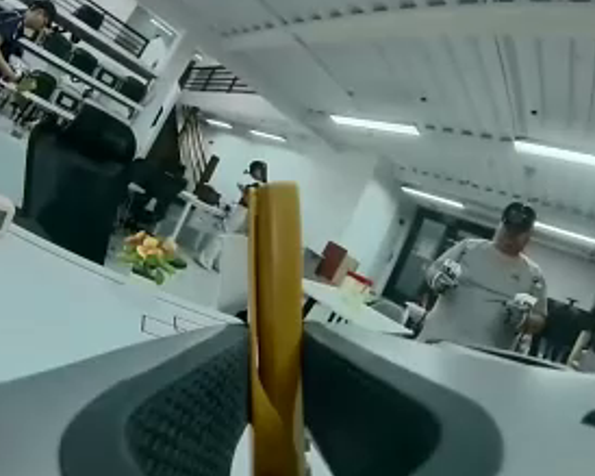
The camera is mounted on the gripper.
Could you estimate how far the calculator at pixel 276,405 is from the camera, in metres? About 0.11 metres
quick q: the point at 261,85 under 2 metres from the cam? Nope
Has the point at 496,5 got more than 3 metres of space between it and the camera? Nope
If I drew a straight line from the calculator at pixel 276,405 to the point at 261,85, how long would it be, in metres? About 4.67 metres
